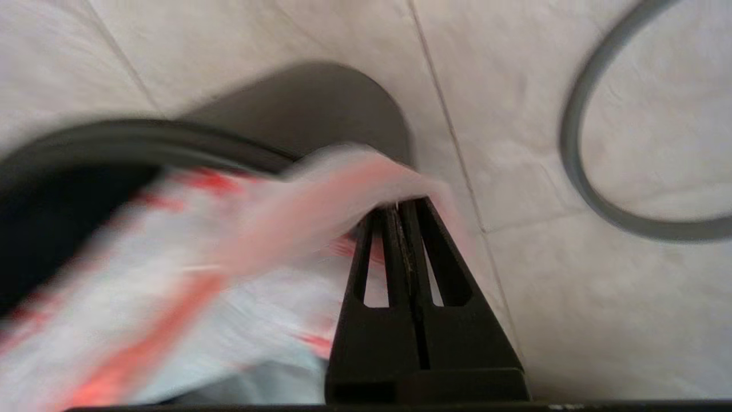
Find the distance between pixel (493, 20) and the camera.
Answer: 31.0 cm
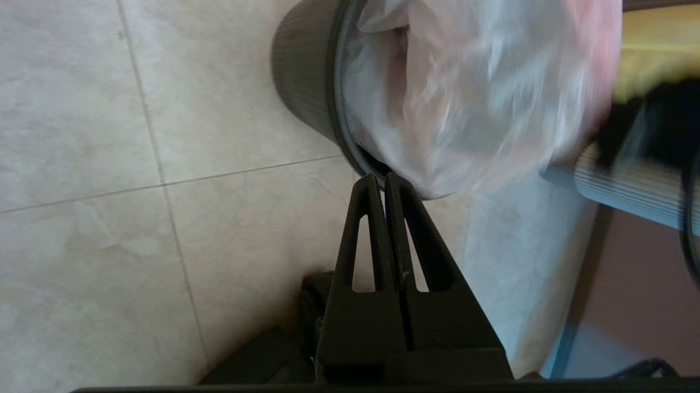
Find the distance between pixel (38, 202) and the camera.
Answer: 45.1 cm
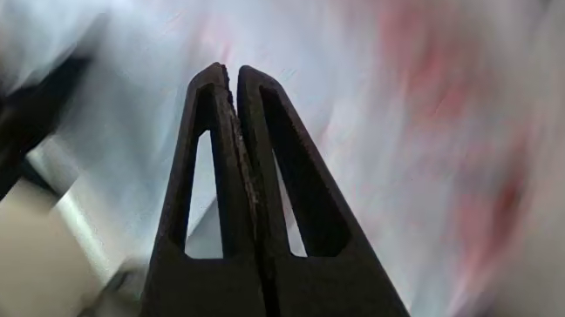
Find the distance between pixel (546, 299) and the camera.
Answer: 58.9 cm
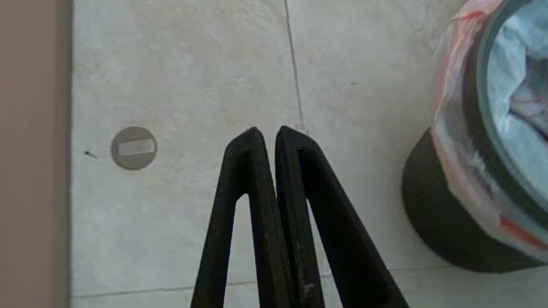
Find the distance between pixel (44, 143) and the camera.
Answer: 61.1 cm
